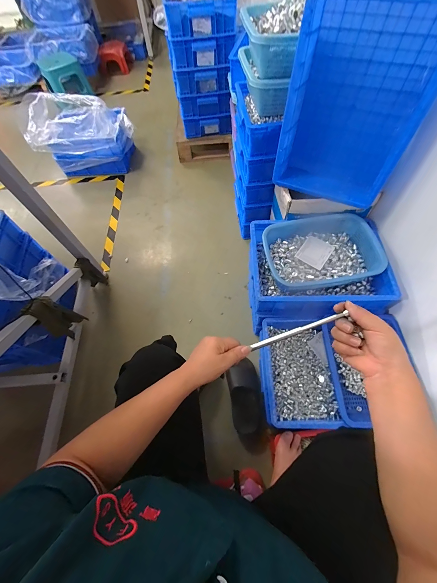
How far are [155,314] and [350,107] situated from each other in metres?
0.956

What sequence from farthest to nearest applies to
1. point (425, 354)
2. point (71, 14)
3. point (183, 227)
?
point (71, 14), point (183, 227), point (425, 354)

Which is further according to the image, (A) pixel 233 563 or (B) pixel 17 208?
(B) pixel 17 208

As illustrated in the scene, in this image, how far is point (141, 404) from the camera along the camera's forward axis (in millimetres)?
369

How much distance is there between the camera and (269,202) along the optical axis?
1013mm

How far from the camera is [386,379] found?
1.105 ft

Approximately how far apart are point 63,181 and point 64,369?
1248mm

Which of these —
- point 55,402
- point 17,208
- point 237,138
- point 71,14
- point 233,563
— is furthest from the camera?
point 71,14

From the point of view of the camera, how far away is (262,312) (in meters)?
0.771

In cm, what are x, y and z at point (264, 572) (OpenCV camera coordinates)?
(3.9, 24.1, 20.5)

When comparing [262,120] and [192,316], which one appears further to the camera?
[192,316]

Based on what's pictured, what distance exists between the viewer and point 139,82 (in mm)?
1978

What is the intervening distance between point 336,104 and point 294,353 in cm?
73.4

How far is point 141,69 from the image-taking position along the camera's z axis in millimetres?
2094

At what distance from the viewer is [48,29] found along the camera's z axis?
1712mm

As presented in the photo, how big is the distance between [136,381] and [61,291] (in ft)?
1.848

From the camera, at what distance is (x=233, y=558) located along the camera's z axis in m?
0.205

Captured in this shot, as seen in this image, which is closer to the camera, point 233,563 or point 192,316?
point 233,563

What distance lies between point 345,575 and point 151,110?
2408 millimetres

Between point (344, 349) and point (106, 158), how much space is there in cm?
161.0

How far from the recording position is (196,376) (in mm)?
395

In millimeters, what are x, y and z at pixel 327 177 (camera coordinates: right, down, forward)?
(349, -364, 765)

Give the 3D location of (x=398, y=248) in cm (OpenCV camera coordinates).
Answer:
(53.5, -12.8, 71.2)
